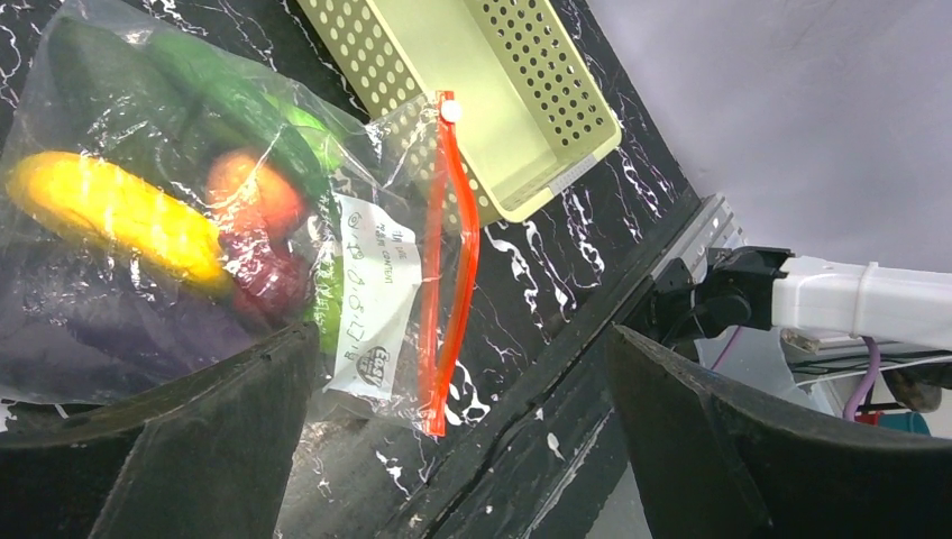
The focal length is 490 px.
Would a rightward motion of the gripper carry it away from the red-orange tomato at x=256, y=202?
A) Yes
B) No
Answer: A) Yes
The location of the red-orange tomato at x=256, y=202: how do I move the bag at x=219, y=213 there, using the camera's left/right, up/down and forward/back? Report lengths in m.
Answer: 0.017 m right, then 0.008 m up, then 0.010 m forward
